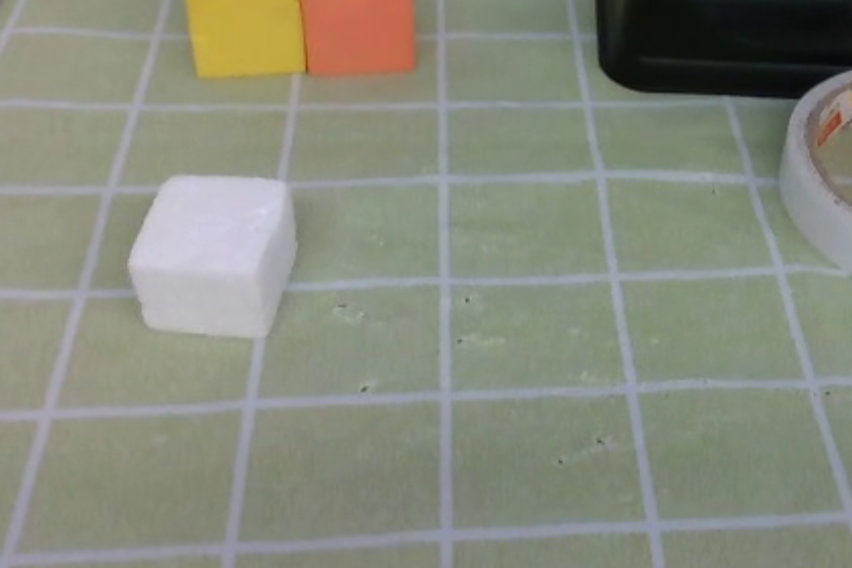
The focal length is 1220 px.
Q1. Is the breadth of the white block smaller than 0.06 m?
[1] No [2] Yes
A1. 2

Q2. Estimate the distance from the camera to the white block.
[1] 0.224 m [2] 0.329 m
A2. 2

